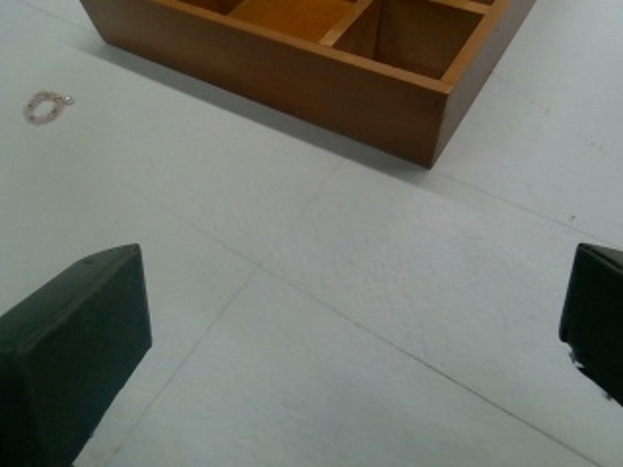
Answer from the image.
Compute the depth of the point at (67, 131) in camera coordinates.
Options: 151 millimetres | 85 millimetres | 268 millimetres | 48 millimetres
268 millimetres

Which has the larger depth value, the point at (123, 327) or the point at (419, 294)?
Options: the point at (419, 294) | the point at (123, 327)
the point at (419, 294)

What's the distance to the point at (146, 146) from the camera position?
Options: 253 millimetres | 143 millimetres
253 millimetres

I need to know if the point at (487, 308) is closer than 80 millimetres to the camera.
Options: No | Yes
No

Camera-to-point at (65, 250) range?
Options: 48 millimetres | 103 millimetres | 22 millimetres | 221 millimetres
221 millimetres

